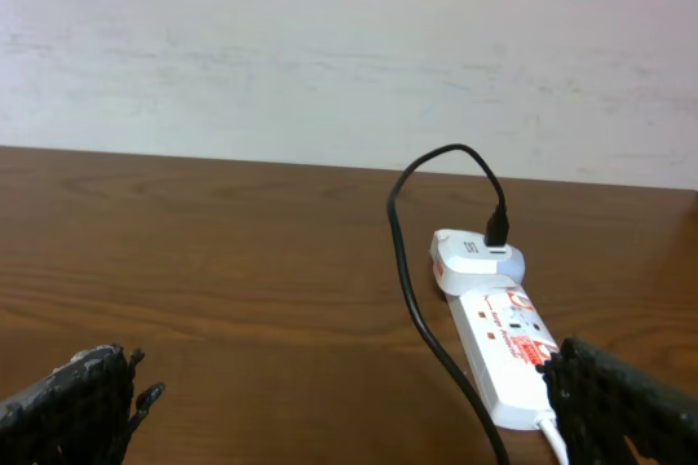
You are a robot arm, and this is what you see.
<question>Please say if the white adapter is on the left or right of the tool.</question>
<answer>right</answer>
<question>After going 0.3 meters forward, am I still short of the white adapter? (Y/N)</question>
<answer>N</answer>
